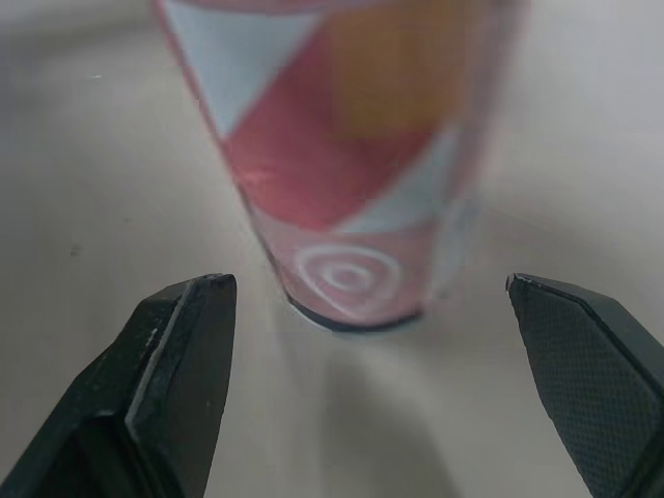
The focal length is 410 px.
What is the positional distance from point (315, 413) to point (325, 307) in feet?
0.098

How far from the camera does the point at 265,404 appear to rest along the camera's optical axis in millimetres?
114

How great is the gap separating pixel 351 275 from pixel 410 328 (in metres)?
0.024

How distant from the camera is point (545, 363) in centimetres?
8.6

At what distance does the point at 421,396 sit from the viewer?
0.111m

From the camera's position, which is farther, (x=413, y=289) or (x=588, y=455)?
(x=413, y=289)

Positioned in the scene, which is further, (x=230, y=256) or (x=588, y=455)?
(x=230, y=256)

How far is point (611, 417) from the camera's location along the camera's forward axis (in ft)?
0.214

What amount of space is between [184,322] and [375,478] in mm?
67

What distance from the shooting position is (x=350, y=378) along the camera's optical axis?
11.7 cm

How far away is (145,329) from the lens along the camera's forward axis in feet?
0.214

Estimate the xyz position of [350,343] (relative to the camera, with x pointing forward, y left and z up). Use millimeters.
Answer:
(121, -5, -28)

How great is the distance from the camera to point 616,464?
0.210 feet

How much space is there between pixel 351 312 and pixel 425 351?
0.024 m

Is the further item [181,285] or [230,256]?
[230,256]

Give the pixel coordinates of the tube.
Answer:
[353, 157]

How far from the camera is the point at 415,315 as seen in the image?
0.121 metres

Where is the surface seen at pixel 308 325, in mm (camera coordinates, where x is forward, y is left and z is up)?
(125, 8, -23)
